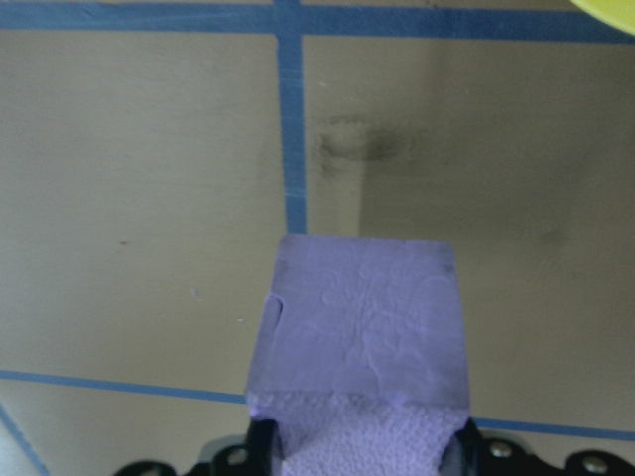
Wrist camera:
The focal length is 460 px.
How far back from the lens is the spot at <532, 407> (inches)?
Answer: approx. 11.2 inches
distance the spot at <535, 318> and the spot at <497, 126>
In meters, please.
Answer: approx. 0.114 meters
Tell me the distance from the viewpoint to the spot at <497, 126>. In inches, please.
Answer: approx. 7.2 inches
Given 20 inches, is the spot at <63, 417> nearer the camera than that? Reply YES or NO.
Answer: YES
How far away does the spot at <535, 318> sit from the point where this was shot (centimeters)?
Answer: approx. 24.3 centimeters
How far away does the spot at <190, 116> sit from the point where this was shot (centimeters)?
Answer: approx. 19.6 centimeters
